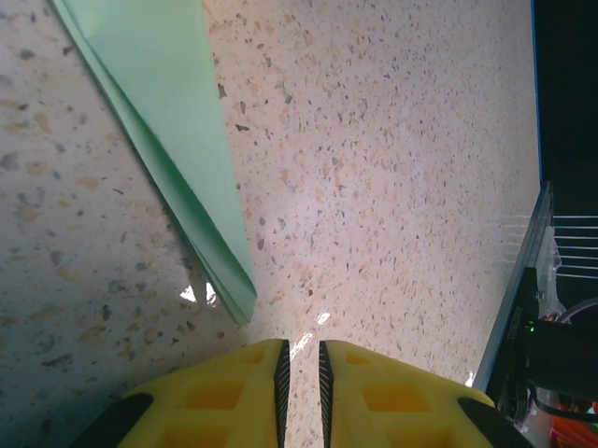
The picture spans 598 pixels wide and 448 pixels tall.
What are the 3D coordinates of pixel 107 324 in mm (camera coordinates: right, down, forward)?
(-37, 19, 69)

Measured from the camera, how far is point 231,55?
0.090 metres

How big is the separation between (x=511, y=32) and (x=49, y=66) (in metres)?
0.393

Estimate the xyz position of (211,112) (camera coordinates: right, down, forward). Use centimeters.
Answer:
(-2.1, -2.6, 8.5)

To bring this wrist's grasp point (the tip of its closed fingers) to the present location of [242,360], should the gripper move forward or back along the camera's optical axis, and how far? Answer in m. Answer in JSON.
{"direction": "back", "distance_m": 0.017}

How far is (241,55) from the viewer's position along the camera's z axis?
92 mm

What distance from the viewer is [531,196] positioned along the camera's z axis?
435 mm

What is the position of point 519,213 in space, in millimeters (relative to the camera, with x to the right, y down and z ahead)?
(229, -11, 376)

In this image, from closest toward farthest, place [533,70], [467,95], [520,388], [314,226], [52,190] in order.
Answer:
1. [52,190]
2. [314,226]
3. [467,95]
4. [520,388]
5. [533,70]

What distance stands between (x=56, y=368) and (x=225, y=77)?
7.1cm

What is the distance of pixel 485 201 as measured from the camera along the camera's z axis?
273 millimetres

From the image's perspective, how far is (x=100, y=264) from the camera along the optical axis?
0.068m

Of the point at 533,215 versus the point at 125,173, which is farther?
the point at 533,215

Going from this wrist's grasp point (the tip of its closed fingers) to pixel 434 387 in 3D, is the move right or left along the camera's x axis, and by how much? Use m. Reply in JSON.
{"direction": "right", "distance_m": 0.023}

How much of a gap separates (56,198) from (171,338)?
0.037m

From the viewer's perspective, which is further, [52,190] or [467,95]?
[467,95]

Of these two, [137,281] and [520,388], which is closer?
[137,281]

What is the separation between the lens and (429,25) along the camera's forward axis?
0.186 meters

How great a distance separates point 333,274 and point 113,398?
75mm

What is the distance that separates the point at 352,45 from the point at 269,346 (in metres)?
0.108

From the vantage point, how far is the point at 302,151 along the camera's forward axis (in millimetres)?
111

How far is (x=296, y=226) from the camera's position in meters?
0.110

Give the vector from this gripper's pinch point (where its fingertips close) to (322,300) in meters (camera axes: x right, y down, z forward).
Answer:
(0.007, -0.009, 0.028)

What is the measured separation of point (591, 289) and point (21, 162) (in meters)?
0.754

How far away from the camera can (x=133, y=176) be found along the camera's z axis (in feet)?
0.236

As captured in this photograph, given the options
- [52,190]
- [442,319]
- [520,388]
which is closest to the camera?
[52,190]

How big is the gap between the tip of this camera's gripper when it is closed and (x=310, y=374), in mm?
28
